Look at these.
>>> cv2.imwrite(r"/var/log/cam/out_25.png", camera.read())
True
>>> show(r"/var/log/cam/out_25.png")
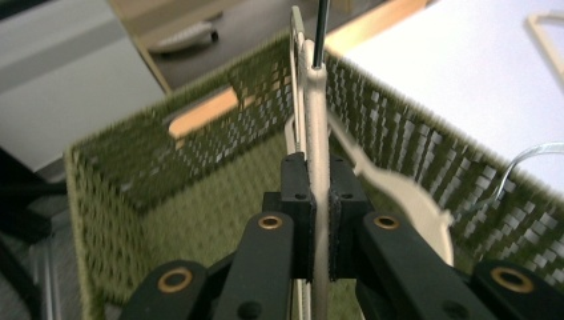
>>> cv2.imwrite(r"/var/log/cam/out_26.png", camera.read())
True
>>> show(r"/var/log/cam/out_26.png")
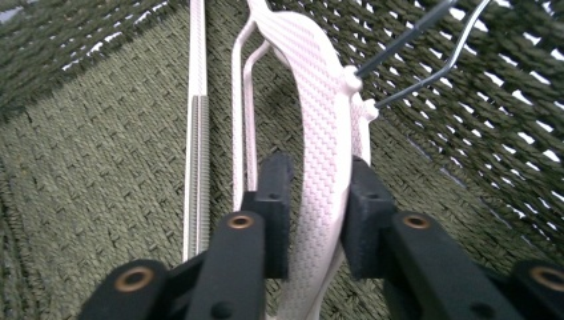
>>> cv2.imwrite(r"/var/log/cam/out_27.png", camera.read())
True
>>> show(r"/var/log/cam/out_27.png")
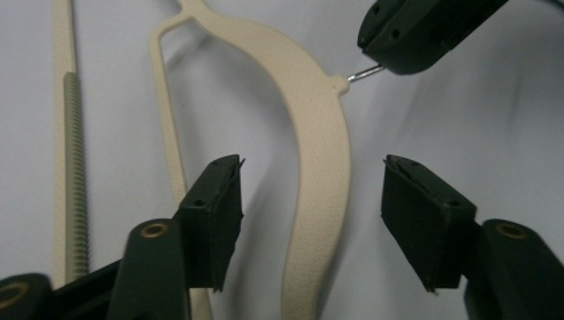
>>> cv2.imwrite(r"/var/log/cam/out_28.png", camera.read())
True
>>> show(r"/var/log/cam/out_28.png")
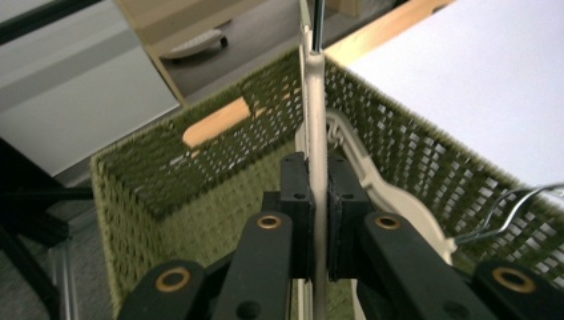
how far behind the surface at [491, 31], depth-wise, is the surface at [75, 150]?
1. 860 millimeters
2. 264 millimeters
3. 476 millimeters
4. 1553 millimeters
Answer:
1.
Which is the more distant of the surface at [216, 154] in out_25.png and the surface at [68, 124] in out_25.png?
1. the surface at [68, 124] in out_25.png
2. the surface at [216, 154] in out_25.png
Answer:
1.
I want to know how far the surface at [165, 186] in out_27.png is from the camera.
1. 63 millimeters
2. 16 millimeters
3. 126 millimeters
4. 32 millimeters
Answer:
3.
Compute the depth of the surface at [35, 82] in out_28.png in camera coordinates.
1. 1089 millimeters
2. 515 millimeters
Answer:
1.
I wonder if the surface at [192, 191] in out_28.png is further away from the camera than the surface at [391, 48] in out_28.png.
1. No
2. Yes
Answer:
1.
